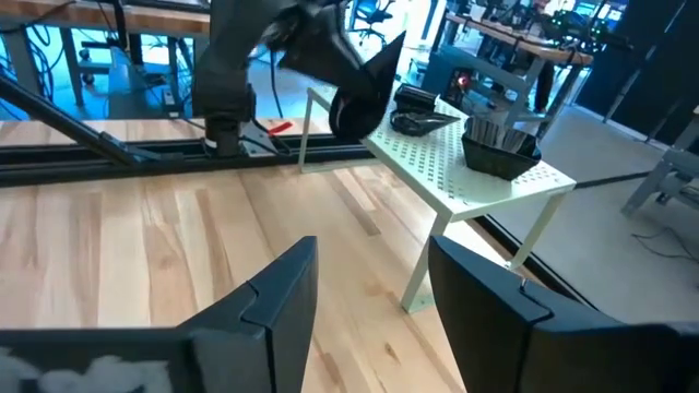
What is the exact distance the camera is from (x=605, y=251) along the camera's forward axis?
219.9 centimetres

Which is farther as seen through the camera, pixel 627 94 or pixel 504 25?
pixel 627 94

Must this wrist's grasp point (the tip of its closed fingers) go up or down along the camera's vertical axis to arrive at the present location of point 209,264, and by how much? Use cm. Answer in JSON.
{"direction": "down", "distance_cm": 6.4}

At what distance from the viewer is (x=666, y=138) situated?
3.982 m

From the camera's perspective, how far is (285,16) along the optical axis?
233 mm

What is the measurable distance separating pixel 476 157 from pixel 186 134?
0.501 meters

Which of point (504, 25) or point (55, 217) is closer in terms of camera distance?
point (55, 217)

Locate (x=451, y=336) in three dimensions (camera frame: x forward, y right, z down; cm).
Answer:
(9.0, 2.7, 3.6)

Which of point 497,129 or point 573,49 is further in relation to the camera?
point 573,49

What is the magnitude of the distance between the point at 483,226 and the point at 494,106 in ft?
11.092

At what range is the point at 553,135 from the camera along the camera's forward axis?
12.654 ft

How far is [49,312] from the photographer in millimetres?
329

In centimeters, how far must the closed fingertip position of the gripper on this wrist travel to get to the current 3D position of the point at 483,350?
4.2

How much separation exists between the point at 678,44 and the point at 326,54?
202.33 inches

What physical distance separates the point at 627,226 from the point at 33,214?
318.6 centimetres

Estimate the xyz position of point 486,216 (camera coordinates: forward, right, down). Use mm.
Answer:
(588, 231, 37)

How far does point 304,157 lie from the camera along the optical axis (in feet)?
1.983

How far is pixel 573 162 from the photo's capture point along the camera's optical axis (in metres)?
3.335

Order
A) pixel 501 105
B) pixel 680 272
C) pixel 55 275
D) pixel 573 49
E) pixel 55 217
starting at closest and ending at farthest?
1. pixel 55 275
2. pixel 55 217
3. pixel 680 272
4. pixel 573 49
5. pixel 501 105

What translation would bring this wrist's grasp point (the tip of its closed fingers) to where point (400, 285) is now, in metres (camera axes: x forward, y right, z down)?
(0.338, 0.056, 0.096)

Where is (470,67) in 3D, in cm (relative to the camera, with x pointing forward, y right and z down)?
(343.0, 119.2, -123.8)

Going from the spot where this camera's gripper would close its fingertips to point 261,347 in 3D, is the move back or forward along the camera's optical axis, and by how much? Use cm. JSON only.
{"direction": "back", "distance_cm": 5.3}

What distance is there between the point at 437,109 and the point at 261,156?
29.7 centimetres

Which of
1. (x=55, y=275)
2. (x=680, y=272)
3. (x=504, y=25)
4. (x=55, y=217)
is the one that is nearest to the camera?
(x=55, y=275)

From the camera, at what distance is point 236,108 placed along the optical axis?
0.530 m

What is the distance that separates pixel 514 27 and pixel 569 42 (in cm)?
48.1

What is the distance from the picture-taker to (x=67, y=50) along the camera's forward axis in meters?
2.108
